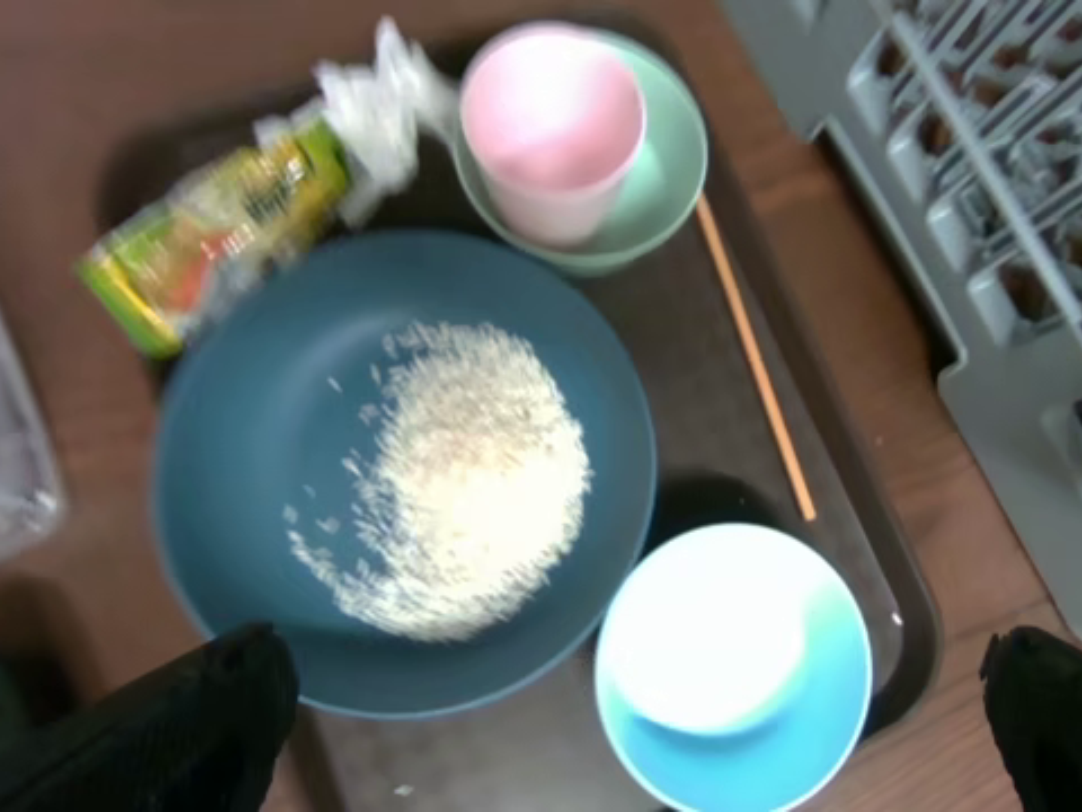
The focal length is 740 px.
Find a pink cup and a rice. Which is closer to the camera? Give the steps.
Pink cup: at (551, 104), depth ≈ 31.5 cm
Rice: at (469, 488), depth ≈ 34.7 cm
Comparison: 31.5 < 34.7
Closer: pink cup
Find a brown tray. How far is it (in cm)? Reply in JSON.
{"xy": [515, 754], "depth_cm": 33.1}
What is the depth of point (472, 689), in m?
0.30
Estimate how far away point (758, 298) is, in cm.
38.9
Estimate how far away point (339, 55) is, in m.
0.39
